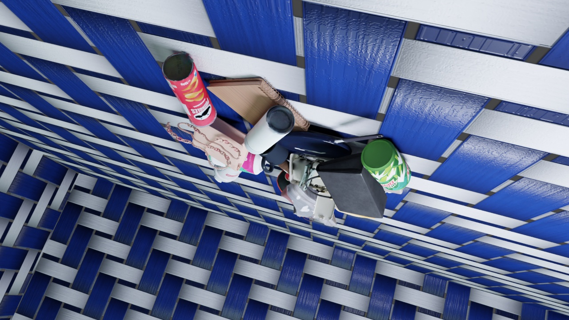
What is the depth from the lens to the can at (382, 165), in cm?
98.1
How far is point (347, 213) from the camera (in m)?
1.36
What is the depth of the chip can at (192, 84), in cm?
93.0
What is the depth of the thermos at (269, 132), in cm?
96.7
